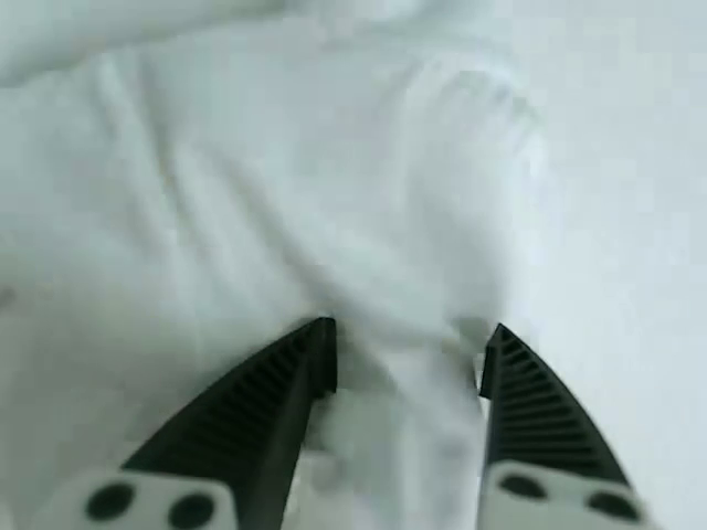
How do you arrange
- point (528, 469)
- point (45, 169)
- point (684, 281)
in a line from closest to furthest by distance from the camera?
point (528, 469) → point (45, 169) → point (684, 281)

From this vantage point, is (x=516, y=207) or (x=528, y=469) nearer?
(x=528, y=469)

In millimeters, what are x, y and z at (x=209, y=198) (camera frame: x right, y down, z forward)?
(-41, -18, 132)

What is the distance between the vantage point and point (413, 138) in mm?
144

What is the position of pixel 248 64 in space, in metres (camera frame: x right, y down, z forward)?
(-0.032, -0.056, 0.138)

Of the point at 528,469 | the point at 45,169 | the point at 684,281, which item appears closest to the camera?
the point at 528,469

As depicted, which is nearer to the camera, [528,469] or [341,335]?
[528,469]

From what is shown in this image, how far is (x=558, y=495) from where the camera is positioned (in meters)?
0.073

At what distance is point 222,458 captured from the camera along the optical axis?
3.33 inches

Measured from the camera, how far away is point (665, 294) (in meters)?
0.162

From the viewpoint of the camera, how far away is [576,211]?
15.5 centimetres

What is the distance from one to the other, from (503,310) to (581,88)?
7.2cm

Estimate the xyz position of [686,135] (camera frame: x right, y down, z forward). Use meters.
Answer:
(0.101, -0.041, 0.156)

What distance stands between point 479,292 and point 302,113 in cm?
7.2

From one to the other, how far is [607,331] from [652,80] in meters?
0.080

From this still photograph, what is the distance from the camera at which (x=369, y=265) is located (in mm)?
138

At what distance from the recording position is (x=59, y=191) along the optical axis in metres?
0.131

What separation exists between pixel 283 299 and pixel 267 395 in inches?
1.57

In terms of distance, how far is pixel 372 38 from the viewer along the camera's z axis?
14.1 cm

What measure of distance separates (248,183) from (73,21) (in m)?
0.065

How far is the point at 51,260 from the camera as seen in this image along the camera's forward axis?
0.436ft

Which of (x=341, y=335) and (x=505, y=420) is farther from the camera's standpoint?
(x=341, y=335)

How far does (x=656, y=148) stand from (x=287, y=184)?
0.377ft
